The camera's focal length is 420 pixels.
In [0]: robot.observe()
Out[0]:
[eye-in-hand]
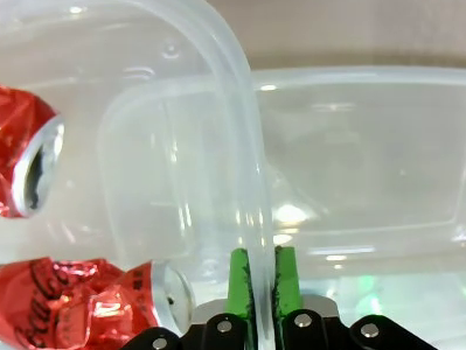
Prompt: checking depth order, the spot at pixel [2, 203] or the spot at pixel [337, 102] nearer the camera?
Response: the spot at pixel [2, 203]

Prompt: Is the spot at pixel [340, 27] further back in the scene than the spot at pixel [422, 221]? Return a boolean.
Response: false

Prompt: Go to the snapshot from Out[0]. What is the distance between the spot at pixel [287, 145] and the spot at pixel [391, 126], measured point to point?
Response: approximately 8.7 cm

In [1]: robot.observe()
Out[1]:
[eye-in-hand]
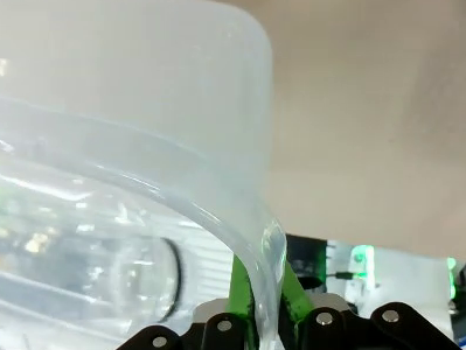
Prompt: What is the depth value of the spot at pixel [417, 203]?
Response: approximately 41.3 cm

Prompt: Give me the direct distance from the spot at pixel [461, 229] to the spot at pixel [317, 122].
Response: approximately 21.9 cm

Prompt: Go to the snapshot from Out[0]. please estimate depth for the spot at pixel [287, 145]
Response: approximately 33.9 cm

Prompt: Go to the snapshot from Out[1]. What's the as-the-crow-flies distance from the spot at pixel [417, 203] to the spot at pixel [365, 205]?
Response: approximately 5.6 cm

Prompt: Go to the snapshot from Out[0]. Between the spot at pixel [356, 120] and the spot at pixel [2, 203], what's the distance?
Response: approximately 26.2 cm

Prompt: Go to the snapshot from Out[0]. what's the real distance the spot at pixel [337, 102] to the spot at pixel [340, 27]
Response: approximately 5.9 cm

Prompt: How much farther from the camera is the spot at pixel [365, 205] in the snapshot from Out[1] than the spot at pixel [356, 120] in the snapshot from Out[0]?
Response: 10.0 cm

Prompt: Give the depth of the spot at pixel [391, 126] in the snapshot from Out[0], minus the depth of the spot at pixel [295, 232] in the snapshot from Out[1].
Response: -14.0 cm

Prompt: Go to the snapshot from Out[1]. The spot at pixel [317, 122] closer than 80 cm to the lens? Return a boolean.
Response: true

